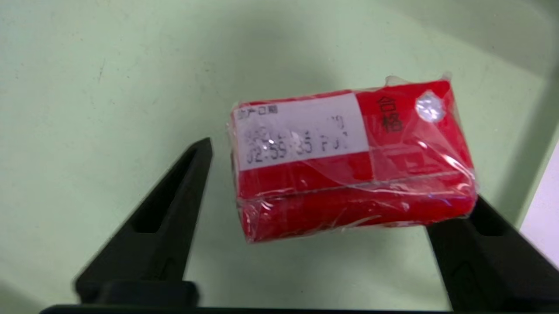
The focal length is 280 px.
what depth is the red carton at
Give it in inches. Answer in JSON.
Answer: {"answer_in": 2.1}
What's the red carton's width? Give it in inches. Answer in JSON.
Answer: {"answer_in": 1.1}
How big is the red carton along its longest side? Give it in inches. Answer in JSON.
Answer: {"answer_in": 1.8}
